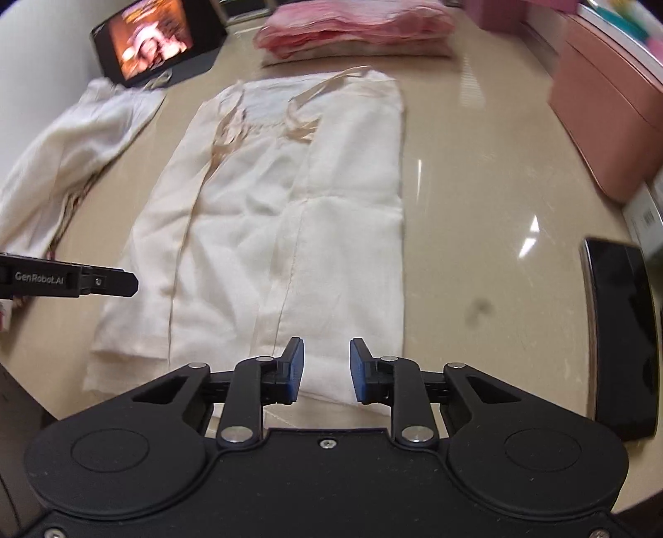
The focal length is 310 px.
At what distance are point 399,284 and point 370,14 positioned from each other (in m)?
0.371

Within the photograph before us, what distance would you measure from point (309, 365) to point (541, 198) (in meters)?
0.228

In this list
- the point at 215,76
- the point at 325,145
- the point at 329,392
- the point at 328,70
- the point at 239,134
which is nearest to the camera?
the point at 329,392

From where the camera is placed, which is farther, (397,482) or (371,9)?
(371,9)

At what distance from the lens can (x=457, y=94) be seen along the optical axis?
0.919 ft

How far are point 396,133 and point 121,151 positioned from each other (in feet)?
1.222

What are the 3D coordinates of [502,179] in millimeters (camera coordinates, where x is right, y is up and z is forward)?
(150, 76, 223)

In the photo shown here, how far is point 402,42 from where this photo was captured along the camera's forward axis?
317 mm

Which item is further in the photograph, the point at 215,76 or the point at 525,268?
the point at 215,76

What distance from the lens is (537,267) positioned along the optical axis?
186 millimetres

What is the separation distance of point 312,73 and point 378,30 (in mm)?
107

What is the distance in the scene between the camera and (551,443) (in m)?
0.043

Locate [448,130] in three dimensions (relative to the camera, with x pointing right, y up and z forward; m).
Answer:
(0.117, 0.131, 0.256)

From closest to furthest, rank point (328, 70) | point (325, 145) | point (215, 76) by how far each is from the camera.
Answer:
1. point (325, 145)
2. point (328, 70)
3. point (215, 76)

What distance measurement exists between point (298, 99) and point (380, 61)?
0.134 meters

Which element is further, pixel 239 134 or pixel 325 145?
pixel 239 134

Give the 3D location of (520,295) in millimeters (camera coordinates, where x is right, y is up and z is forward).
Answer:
(133, -19, 180)

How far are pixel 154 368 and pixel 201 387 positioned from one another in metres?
0.169

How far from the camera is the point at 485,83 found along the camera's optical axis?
285mm

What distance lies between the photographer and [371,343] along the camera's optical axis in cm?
18.6

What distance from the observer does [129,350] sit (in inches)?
8.44

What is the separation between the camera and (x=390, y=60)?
0.332 meters

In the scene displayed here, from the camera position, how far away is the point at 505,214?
20.8 centimetres
